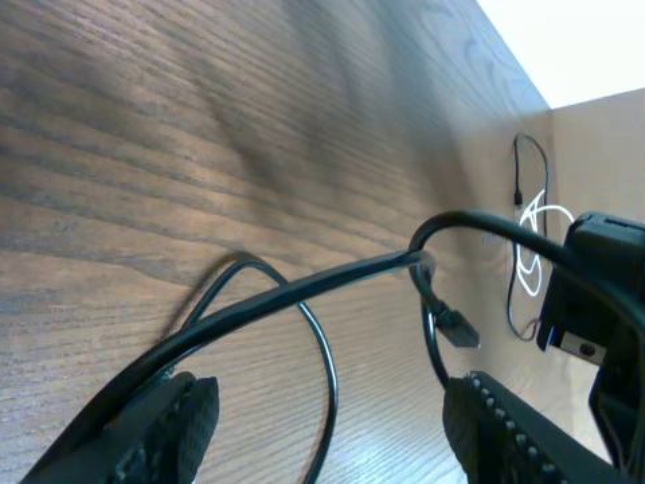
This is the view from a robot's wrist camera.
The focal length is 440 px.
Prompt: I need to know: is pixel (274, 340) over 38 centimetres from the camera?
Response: No.

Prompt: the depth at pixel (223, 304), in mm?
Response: 202 millimetres.

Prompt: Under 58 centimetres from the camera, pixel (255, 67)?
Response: Yes.

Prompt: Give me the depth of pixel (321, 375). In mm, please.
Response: 256 millimetres.

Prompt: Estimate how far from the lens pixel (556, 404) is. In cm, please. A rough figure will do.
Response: 79 centimetres.

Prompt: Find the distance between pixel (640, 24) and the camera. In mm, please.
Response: 625 millimetres.

